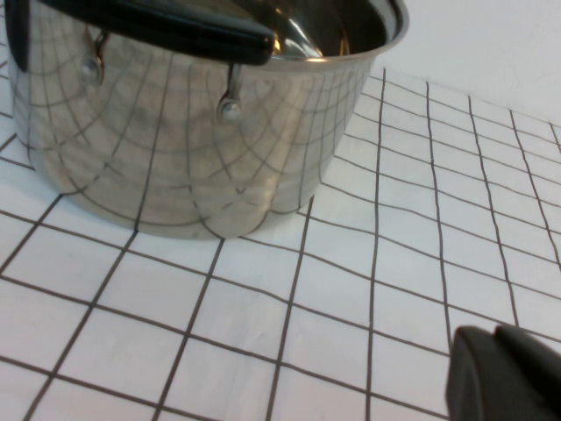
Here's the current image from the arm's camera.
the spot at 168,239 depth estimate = 30.2 cm.
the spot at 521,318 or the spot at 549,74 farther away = The spot at 549,74.
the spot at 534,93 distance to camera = 55.4 cm.
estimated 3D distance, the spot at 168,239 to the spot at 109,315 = 6.0 cm.
